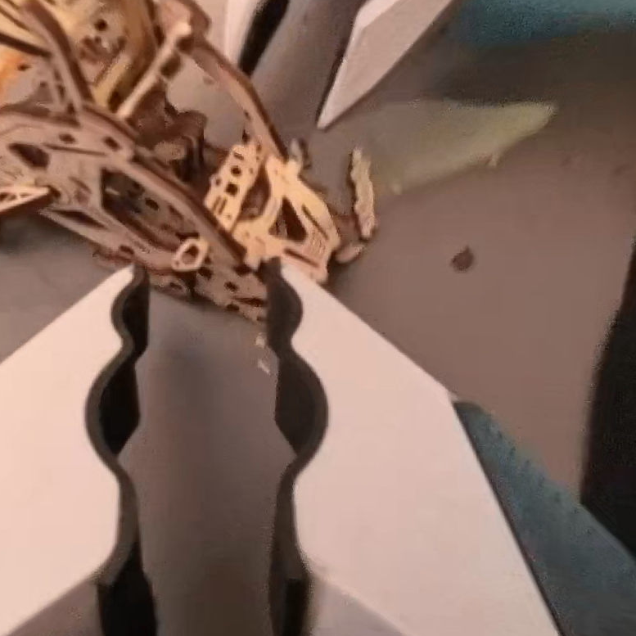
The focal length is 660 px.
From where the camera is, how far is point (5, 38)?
0.12m

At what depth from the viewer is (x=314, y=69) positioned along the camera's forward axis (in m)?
0.24

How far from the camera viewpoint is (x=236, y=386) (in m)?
0.18

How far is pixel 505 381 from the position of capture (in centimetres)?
21.4

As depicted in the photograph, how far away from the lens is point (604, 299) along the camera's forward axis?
0.24 meters

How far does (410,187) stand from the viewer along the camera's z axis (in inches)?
9.10

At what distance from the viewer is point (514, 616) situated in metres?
0.07

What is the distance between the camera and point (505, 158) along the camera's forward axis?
0.838 feet

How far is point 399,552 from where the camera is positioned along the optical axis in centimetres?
7.4
